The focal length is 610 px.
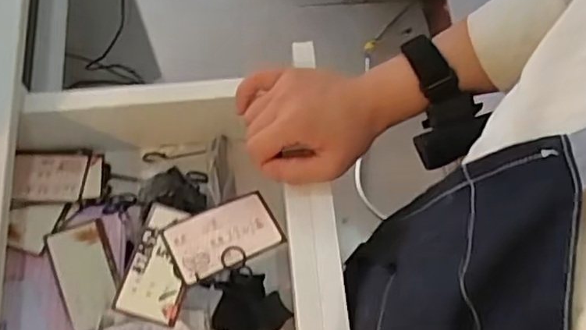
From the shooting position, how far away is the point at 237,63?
5.822ft

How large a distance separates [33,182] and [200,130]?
0.152 m

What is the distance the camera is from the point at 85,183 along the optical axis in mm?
539

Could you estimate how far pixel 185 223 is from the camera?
482 millimetres

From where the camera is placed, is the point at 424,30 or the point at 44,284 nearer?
the point at 44,284

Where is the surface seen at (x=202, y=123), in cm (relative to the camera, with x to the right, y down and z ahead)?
(-8.3, -3.8, 55.4)

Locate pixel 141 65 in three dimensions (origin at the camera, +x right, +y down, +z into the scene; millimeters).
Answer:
(-326, -213, 1303)

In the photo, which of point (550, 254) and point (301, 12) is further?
point (301, 12)

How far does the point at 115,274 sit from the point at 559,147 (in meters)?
0.392

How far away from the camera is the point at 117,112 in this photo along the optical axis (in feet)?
1.669

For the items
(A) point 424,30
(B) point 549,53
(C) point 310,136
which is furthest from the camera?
(A) point 424,30

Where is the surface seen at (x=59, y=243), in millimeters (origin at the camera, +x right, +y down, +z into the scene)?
(-196, 66, 513)

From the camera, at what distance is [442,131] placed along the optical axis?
1.496 ft

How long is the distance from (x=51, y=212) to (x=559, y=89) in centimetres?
42.6

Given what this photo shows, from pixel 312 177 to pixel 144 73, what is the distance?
0.941 meters

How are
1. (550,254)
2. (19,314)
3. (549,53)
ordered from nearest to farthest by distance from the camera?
(550,254)
(549,53)
(19,314)

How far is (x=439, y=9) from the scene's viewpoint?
1.481 metres

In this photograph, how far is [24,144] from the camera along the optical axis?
0.549 metres

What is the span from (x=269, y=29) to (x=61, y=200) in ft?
4.060

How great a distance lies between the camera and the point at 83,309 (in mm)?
510

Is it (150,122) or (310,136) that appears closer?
(310,136)

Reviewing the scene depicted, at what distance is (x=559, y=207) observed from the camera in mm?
225

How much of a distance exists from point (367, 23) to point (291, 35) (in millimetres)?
215
